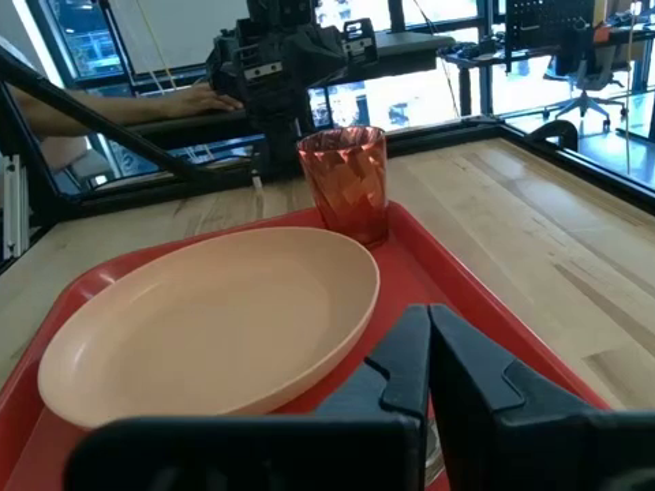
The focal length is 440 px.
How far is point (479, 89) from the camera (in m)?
3.464
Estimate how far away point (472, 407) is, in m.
0.068
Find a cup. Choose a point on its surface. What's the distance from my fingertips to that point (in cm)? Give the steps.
Where the fingertips would meet: pixel (429, 322), depth ~ 10.9 cm
Cup: pixel (343, 154), depth ~ 41.2 cm
Ahead = object depth - fingertip depth = 41.2 - 10.9 = 30.3 cm
Right of the fingertips ~ -5.1 cm
Down from the fingertips ~ -10.5 cm
Total distance = sqrt(ahead**2 + right**2 + down**2) = sqrt(30.3**2 + (-5.1)**2 + (-10.5)**2) = 32.5 cm
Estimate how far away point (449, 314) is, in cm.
9.8
